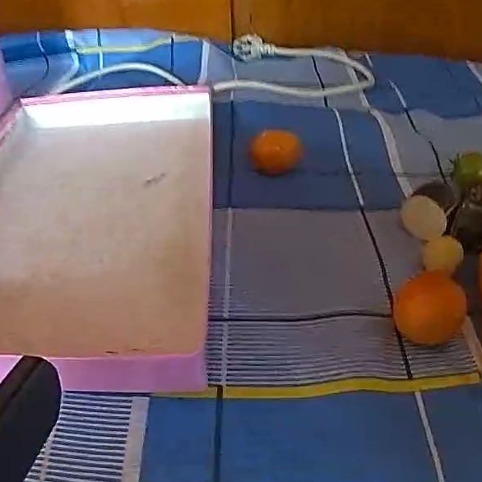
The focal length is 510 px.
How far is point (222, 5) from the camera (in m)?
0.57
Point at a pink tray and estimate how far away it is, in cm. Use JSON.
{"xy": [66, 248], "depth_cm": 30.4}
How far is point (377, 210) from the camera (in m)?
0.35
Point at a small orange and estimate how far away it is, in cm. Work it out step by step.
Location: (427, 304)
Edge pixels: (430, 271), (430, 345)
Span in pixels = 345 - 271 = 74 px
Actual span ≈ 3.8 cm
Distance from the camera = focal length * actual span / span in pixels = 510 * 3.8 / 74 = 26.2 cm
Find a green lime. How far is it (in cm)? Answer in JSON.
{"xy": [472, 167], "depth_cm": 36.4}
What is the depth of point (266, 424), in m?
0.21
